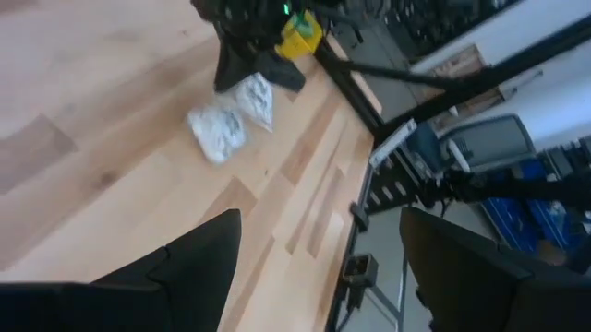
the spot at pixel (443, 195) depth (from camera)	32.4 in
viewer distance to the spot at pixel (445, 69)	165.2 in
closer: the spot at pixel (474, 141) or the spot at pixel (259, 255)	The spot at pixel (259, 255)
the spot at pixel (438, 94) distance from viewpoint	26.6 in
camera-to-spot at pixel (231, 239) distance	3.7 in
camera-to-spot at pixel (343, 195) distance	22.4 in
